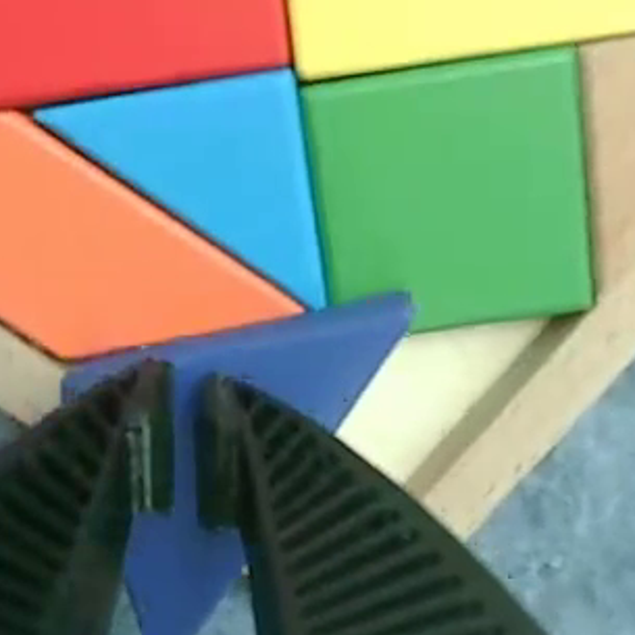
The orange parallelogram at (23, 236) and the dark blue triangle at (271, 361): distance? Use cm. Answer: ~3.8cm.
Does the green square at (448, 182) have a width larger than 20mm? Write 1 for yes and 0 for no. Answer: 1
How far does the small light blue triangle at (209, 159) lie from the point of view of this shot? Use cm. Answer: ~12.2cm.
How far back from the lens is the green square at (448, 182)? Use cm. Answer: ~12.2cm.
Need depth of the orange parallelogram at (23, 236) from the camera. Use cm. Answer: ~12.7cm.
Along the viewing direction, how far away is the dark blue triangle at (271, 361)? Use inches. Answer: ~5.0in.
